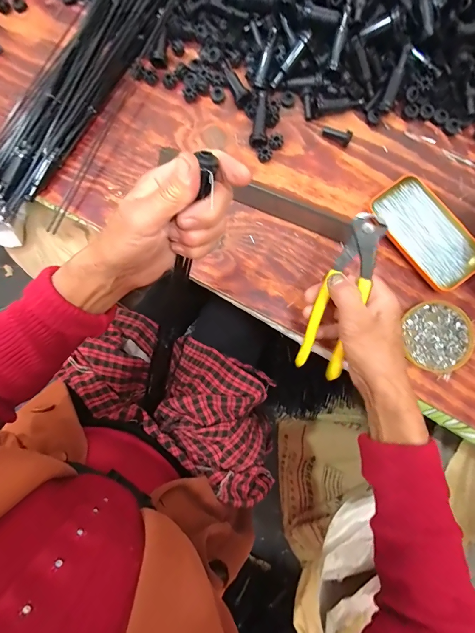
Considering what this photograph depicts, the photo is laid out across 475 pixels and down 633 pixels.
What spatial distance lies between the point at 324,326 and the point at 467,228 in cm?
23.5

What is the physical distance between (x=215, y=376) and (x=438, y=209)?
39.2 cm

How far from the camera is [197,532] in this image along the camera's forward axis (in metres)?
0.38

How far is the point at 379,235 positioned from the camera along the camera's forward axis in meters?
0.31

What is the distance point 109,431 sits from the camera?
0.45 metres

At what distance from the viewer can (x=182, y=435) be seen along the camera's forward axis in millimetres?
511

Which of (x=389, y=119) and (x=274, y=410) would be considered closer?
(x=389, y=119)

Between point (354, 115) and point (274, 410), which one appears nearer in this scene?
point (354, 115)

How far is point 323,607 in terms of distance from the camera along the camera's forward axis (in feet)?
1.84

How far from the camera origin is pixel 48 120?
0.41 m

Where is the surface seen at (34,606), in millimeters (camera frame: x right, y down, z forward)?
(-107, 152, 171)

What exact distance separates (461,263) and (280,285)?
0.22m

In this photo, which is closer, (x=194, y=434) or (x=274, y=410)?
(x=194, y=434)

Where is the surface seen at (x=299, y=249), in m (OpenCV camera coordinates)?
(0.079, -0.086, 0.416)

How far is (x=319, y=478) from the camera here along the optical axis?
36.90 inches

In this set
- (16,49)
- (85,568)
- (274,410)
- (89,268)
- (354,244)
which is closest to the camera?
(85,568)

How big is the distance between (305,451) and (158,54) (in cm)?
99.8

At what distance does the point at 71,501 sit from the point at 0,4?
26.00 inches

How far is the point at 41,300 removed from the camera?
0.28 metres

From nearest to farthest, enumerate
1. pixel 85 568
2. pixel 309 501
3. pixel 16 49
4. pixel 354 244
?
pixel 85 568, pixel 354 244, pixel 16 49, pixel 309 501

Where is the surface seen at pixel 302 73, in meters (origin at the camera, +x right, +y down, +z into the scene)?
(0.085, -0.319, 0.426)

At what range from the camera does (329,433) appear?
0.96 metres

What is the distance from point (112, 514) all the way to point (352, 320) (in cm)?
26.4
